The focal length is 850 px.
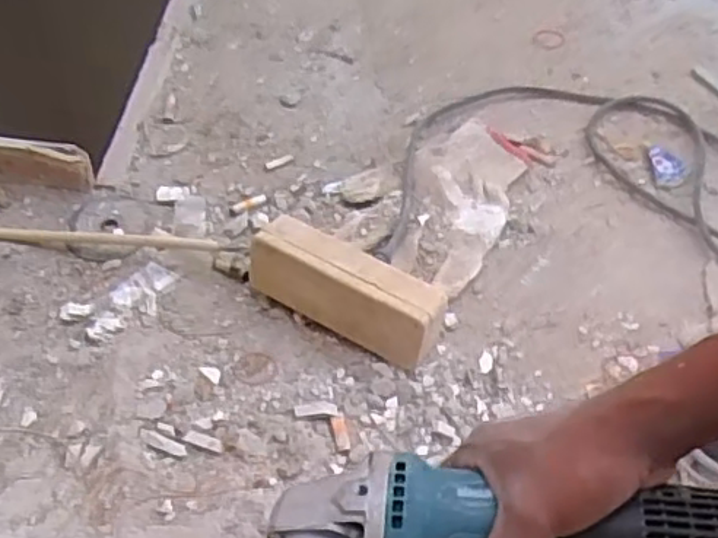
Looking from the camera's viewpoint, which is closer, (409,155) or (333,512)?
(333,512)

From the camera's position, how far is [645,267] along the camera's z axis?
2.398 ft

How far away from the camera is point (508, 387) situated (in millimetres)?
654

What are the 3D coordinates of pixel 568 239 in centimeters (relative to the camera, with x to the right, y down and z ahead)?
(18.5, -2.6, 75.0)

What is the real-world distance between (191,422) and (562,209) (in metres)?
0.384

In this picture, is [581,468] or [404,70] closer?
[581,468]

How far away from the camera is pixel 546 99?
869mm

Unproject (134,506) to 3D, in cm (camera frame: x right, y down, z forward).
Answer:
(-15.2, 16.1, 56.8)

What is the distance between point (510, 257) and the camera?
73.8 cm

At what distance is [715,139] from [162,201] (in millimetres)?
536

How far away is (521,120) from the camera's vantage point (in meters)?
0.847

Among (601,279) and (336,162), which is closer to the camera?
(601,279)

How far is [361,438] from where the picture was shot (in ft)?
2.040

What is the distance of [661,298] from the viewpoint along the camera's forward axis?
0.707 metres

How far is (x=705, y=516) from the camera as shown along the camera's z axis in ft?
1.377

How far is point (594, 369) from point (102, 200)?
0.449 metres

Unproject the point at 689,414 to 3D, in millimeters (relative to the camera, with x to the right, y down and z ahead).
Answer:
(154, 68, 396)

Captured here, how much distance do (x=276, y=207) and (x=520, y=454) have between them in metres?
0.415

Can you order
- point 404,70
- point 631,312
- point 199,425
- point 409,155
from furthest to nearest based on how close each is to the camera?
point 404,70 → point 409,155 → point 631,312 → point 199,425

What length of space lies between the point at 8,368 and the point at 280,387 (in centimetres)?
21.1

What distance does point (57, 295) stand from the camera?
0.700 metres

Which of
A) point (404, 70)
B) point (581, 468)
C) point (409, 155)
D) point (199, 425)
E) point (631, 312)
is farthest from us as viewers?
point (404, 70)

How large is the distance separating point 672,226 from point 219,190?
16.18 inches
